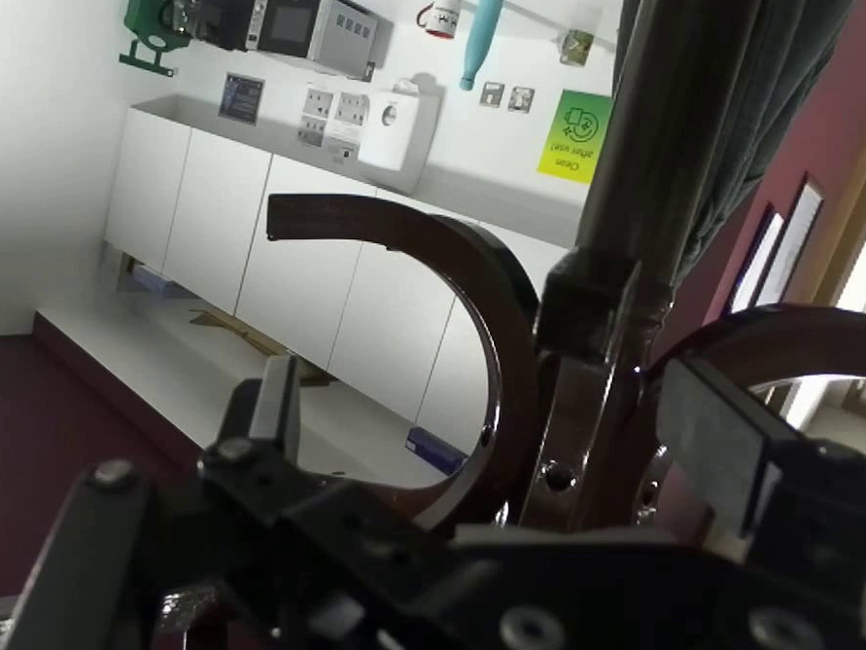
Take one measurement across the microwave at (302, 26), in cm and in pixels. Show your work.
Actual span ≈ 50.7 cm
Endpoints: (252, 14), (372, 43)
Span in the image = sqrt((372 - 252)^2 + (43 - 14)^2) = 123 px
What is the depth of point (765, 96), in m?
0.300
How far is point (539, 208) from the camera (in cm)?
232.4
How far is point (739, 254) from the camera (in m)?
1.469
